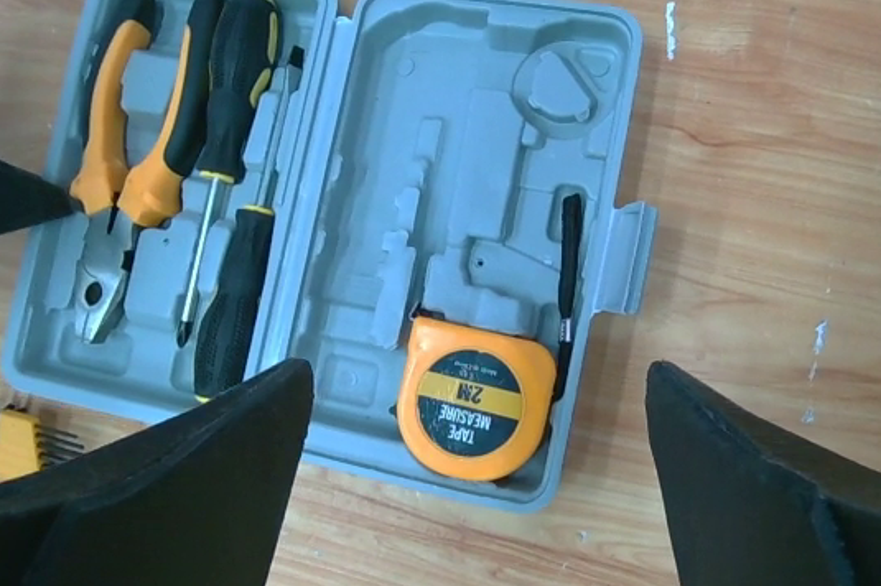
Forward distance along the gripper's pointing direction, fingertips to the screwdriver located at (247, 32)?
A. 7.2 inches
B. 3.9 inches
A.
For alignment with the screwdriver located at (247, 32), would you move the gripper left or right?
A. left
B. right
A.
What's the approach-axis offset to the round orange tape measure from the fingertips?
A. 1.8 inches
B. 8.2 inches
C. 3.8 inches
A.
